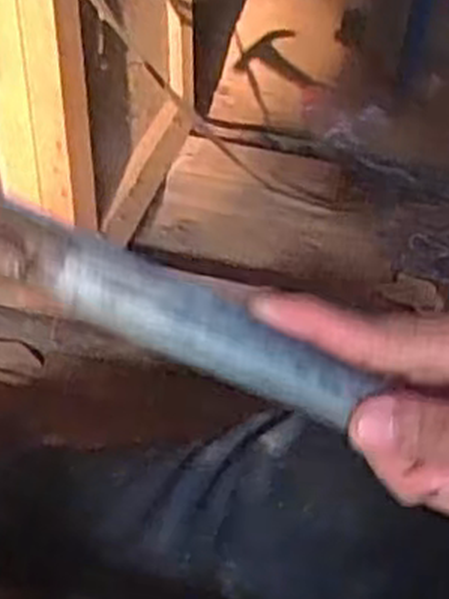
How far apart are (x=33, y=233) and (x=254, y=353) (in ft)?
0.27

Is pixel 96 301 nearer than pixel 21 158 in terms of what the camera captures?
Yes

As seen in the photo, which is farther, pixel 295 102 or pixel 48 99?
pixel 295 102

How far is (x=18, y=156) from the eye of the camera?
3.069 feet

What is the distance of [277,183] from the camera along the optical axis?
1310 millimetres

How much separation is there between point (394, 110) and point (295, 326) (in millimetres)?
1518

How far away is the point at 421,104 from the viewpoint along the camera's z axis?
1769 millimetres

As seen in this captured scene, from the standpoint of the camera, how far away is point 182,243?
1.33 metres

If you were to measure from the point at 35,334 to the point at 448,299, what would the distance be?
573 mm

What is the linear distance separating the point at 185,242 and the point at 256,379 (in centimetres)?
101.7

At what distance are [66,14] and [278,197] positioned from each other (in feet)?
1.66

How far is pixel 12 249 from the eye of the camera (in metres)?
0.28

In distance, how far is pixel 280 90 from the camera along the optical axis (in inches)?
65.48

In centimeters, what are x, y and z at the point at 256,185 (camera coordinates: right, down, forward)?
(4.4, -15.7, 132.8)

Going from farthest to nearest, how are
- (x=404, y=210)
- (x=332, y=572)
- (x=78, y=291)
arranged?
(x=404, y=210)
(x=332, y=572)
(x=78, y=291)

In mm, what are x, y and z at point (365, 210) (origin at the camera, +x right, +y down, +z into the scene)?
(196, -123, 1330)

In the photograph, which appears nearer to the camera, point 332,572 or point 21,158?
point 332,572

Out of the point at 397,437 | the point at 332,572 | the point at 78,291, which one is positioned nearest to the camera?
the point at 78,291

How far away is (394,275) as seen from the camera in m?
1.36

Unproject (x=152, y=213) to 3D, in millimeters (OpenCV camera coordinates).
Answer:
(-97, -117, 1326)

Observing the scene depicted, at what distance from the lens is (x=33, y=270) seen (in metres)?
0.28

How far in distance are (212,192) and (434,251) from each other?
325 millimetres

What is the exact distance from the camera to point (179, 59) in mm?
1299
